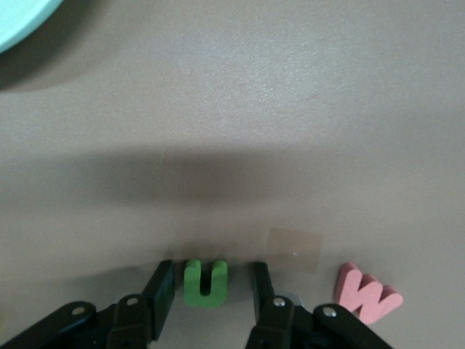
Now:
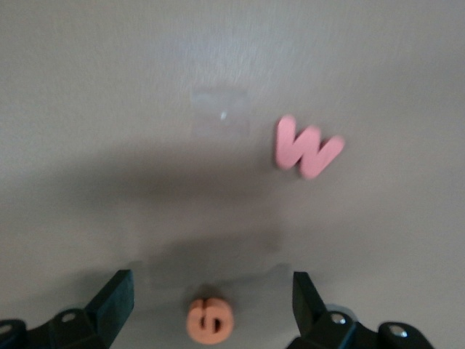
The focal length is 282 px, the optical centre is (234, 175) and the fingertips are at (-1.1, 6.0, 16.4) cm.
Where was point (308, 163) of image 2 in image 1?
[367, 311]
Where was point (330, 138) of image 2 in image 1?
[390, 293]
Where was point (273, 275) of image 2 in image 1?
out of view
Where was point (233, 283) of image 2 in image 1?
out of view
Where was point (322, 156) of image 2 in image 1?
[381, 307]
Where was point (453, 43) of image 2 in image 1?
out of view
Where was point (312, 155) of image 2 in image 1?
[372, 305]
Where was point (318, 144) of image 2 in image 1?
[379, 296]
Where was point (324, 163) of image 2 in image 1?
[382, 313]
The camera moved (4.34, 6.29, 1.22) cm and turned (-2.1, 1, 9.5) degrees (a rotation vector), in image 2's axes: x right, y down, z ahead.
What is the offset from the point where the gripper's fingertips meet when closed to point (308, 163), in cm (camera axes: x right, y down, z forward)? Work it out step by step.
In image 1: (367, 311)
Lens distortion: small
Without the rotation = (367, 311) rotated by (2.1, -1, -9.5) degrees = (378, 275)
Disparity in y = 275 - 163 = 112 px
Pixels from centre = 275 - 175 = 100 px
Depth = (focal length * move down - pixels from centre * move ahead) / disparity = (282 * 6.29 - 100 * 1.22) / 112 = (1773.78 - 122) / 112 = 1651.78 / 112 = 14.7 cm
Right of the camera = (x - centre x) * depth / focal length = (308 - 234) * 14.7 / 282 = 3.9 cm
Down from the camera = (y - centre y) * depth / focal length = (163 - 175) * 14.7 / 282 = -0.6 cm
From the fingertips = (right, down, depth) - fingertips = (3.9, -0.6, 14.7) - (-1.1, 6.0, 16.4) = (5.0, -6.6, -1.7) cm
Between the fingers? no
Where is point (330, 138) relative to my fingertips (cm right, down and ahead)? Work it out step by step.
In image 1: (390, 293)
Lens distortion: small
Without the rotation = (390, 293) rotated by (2.1, -1, -9.5) degrees = (398, 254)
Disparity in y = 254 - 138 = 116 px
Pixels from centre = 254 - 175 = 79 px
Depth = (focal length * move down - pixels from centre * move ahead) / disparity = (282 * 6.29 - 79 * 1.22) / 116 = (1773.78 - 96.38) / 116 = 1677.4 / 116 = 14.5 cm
Right of the camera = (x - centre x) * depth / focal length = (330 - 234) * 14.5 / 282 = 4.9 cm
Down from the camera = (y - centre y) * depth / focal length = (138 - 175) * 14.5 / 282 = -1.9 cm
From the fingertips = (right, down, depth) - fingertips = (4.9, -1.9, 14.5) - (-1.1, 6.0, 16.4) = (6.0, -7.9, -1.9) cm
Between the fingers? no
